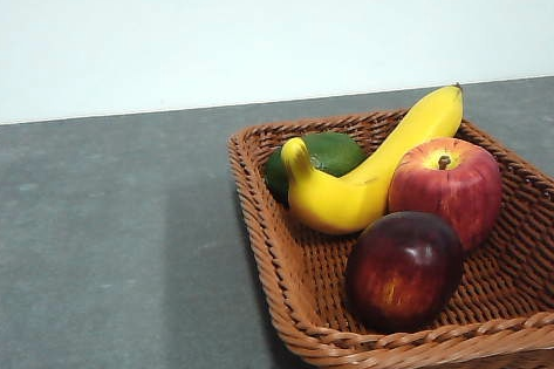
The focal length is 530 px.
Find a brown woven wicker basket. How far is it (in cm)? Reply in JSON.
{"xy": [442, 350], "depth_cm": 21.3}
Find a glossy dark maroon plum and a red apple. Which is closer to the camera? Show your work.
Glossy dark maroon plum: at (405, 270), depth ≈ 26.7 cm
Red apple: at (448, 186), depth ≈ 31.8 cm
Compare the depths: 26.7 < 31.8
Answer: glossy dark maroon plum
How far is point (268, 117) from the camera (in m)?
0.655
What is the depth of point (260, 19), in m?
0.652
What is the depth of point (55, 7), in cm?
60.9
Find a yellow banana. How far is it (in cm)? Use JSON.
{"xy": [377, 164], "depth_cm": 38.2}
